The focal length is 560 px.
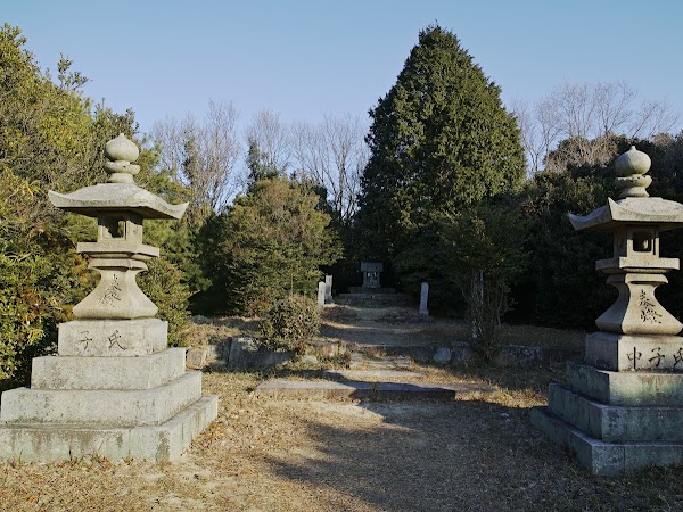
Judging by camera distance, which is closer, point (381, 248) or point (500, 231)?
point (500, 231)

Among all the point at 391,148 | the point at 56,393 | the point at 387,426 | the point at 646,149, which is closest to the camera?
the point at 56,393

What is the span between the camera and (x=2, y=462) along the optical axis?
5057 millimetres

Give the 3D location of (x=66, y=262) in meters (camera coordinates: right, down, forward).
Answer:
(-4.06, 0.09, 8.56)

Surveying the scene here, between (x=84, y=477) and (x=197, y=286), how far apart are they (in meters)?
14.9

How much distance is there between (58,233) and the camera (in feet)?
31.4

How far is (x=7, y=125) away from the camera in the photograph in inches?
436

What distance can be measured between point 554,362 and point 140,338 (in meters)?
8.56

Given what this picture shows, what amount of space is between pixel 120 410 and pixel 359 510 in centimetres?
250

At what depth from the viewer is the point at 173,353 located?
6.26 meters

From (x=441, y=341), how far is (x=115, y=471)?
9.39 meters

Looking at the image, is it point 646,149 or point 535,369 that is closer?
point 535,369

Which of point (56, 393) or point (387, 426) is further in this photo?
point (387, 426)

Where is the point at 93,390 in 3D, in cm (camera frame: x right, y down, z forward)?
(-231, 126, 540)

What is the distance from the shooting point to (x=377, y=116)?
24.1 meters

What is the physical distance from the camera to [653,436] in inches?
196

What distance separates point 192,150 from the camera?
3072 cm

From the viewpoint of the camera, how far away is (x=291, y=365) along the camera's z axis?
10.9 m

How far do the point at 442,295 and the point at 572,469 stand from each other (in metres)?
15.0

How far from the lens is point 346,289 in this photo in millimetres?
27997

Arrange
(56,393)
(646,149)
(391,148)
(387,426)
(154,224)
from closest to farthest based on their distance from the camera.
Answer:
(56,393) → (387,426) → (154,224) → (646,149) → (391,148)

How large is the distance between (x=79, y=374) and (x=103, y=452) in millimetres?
823

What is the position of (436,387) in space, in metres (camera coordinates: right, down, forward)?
(1.49, 2.05, 8.70)
